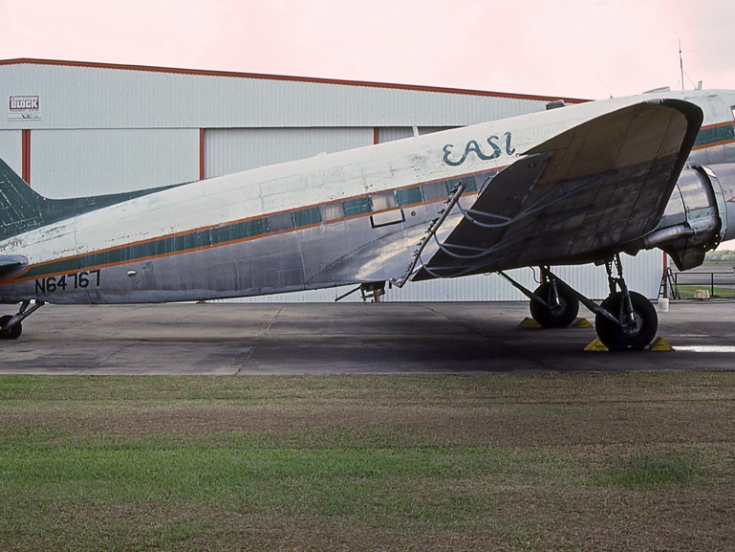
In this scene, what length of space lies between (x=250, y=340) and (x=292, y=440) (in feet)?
28.2

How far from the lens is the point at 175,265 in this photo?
1314 centimetres

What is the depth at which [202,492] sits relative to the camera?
5.12 metres

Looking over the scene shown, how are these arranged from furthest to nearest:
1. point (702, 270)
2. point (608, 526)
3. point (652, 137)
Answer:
1. point (702, 270)
2. point (652, 137)
3. point (608, 526)

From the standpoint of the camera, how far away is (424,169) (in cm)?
1297

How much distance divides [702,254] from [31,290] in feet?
38.4

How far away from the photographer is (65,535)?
4.28 m

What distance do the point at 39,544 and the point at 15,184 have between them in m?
11.4

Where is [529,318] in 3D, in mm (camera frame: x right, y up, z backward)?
(3849, -1001, -18115)

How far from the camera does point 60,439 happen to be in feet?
21.8

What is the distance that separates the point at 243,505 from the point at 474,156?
9.29 m

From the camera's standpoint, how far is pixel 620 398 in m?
8.45

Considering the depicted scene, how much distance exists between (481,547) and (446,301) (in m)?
24.2

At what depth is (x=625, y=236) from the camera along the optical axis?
1223cm

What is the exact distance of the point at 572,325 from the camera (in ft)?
57.2

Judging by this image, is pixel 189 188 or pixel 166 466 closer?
pixel 166 466

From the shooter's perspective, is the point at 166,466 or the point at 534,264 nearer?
the point at 166,466

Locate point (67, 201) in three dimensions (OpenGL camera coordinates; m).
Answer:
(-5.76, 1.43, -14.23)

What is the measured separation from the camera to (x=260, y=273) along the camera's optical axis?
13.0 m

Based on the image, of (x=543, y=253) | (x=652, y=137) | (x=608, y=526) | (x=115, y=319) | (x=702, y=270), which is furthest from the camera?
(x=702, y=270)

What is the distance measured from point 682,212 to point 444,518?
9313 millimetres

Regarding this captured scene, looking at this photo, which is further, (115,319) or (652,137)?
(115,319)

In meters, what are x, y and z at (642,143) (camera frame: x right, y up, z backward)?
(3.61, 1.74, -9.97)
